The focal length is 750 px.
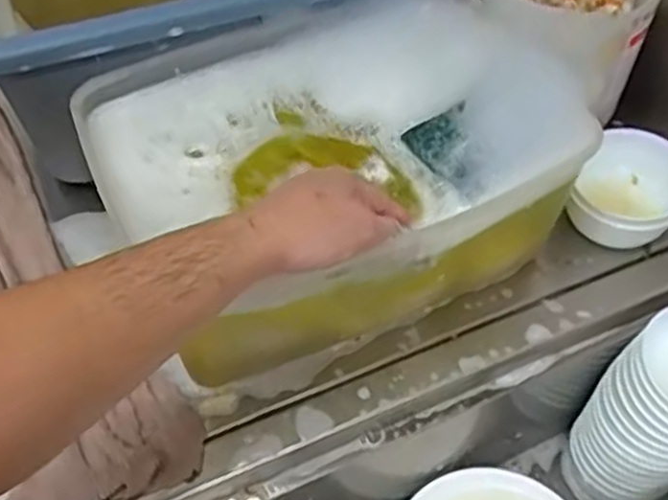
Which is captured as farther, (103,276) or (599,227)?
(599,227)

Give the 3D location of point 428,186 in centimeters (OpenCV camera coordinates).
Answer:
(7.3, -4.9, 57.9)

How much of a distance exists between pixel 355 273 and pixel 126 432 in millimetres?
220

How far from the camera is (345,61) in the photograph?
694 mm

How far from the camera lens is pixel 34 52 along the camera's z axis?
0.572 m

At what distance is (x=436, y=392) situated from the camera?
2.046 ft

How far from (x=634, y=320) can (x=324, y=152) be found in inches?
12.67

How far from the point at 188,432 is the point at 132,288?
0.216 metres

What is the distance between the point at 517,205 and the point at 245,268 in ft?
0.725

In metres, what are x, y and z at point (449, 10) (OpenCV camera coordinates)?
(0.104, -0.218, 0.688)

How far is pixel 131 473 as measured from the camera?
1.838 ft

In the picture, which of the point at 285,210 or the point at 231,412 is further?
the point at 231,412

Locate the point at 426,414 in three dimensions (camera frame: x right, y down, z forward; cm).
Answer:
(7.9, 13.9, 63.9)

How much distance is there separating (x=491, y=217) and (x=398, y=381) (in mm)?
161

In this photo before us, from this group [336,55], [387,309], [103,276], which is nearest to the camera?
[103,276]

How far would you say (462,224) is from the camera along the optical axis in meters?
0.544

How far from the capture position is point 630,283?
684 mm

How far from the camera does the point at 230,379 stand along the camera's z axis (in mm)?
599

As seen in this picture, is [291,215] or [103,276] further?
[291,215]

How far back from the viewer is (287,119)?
0.639m

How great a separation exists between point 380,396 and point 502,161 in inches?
8.28

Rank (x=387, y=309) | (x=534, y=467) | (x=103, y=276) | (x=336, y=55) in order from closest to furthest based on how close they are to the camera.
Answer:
(x=103, y=276) < (x=387, y=309) < (x=336, y=55) < (x=534, y=467)

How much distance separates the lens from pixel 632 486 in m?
0.734
